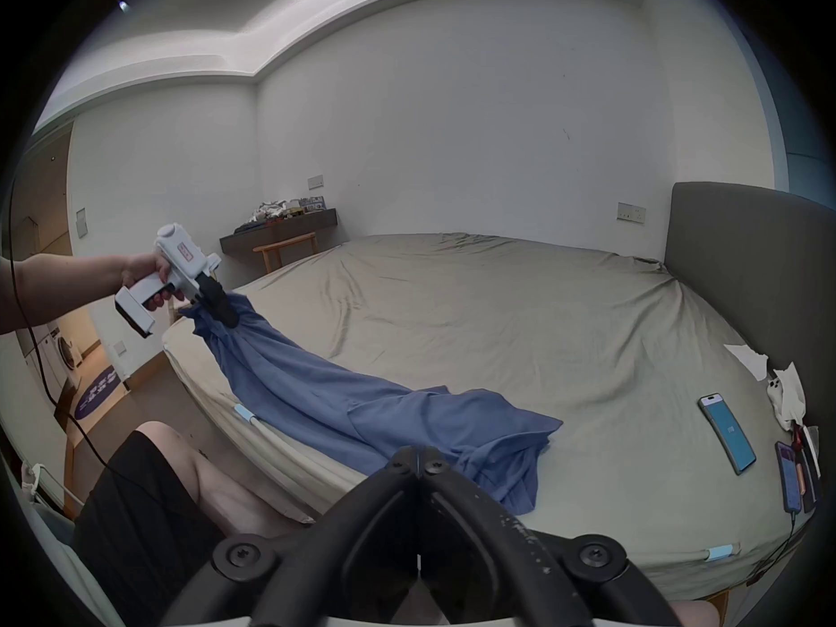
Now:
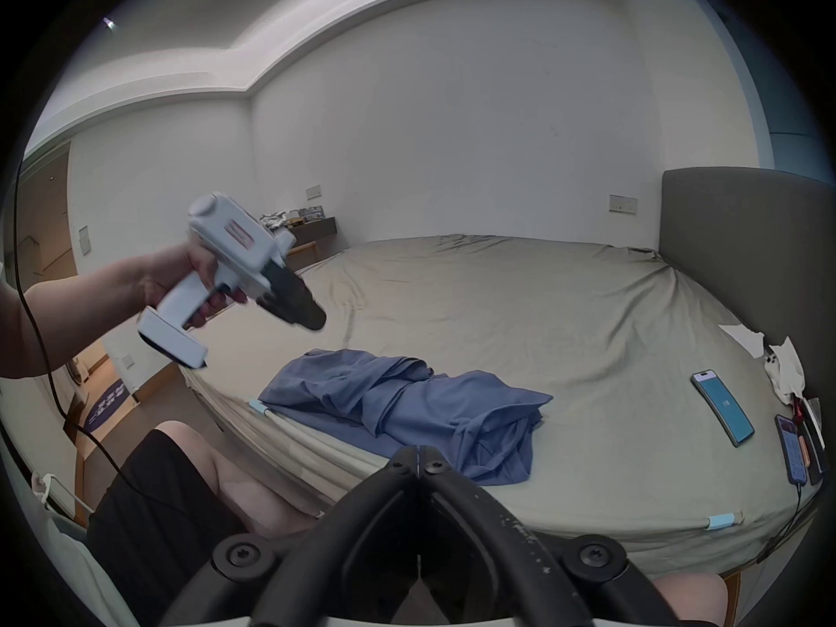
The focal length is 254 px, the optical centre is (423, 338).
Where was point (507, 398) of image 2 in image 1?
[514, 423]
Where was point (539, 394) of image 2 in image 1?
[547, 419]
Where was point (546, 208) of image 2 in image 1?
[553, 212]
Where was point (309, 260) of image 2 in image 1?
[307, 252]
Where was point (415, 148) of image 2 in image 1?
[423, 143]
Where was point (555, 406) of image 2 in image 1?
[563, 430]
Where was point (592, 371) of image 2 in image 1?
[600, 391]
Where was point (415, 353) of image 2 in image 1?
[414, 362]
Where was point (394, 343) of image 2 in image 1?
[391, 349]
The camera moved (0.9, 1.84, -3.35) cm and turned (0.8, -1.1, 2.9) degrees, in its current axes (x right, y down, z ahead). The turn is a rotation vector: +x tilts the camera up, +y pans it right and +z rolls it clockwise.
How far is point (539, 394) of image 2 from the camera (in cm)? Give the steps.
Match in image 1: (547, 419)
Lens distortion: too large to triangulate
Estimated depth ~ 27.1 cm
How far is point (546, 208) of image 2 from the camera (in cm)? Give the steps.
Match in image 1: (553, 212)
Lens distortion: too large to triangulate
Estimated depth ~ 120.8 cm
